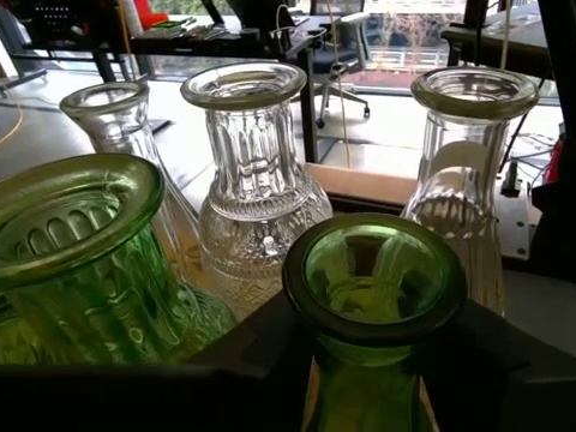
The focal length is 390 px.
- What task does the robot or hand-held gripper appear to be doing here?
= It seems to be reaching for or handling one of the glass vases.
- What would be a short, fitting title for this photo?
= Glass vases before a robot gripper
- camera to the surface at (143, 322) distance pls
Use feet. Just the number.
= 0.4
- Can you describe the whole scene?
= Several glass vases or bottles, some clear and some green, stand close together in front of a dark gripper at the bottom of the view. Behind them is a bright indoor workspace with desks, an office chair and hanging cables. Large windows let in daylight at the back.
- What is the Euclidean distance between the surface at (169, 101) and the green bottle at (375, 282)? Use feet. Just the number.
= 11.8
